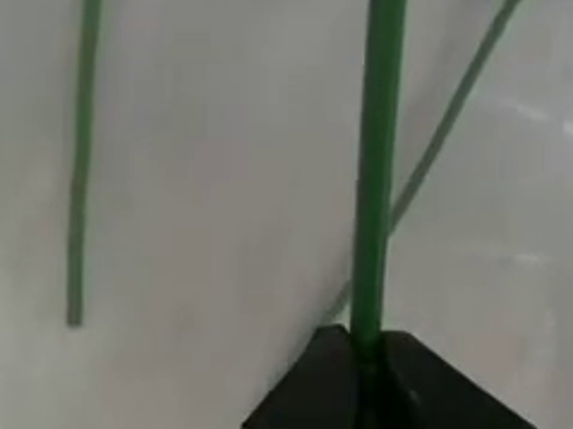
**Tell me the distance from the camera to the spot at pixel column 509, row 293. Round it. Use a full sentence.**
The estimated depth of the spot at pixel column 509, row 293 from the camera is 32 cm.

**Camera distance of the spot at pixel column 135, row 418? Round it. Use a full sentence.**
The spot at pixel column 135, row 418 has a depth from the camera of 27 cm.

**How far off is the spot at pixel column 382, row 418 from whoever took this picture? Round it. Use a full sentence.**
The spot at pixel column 382, row 418 has a depth from the camera of 9 cm.

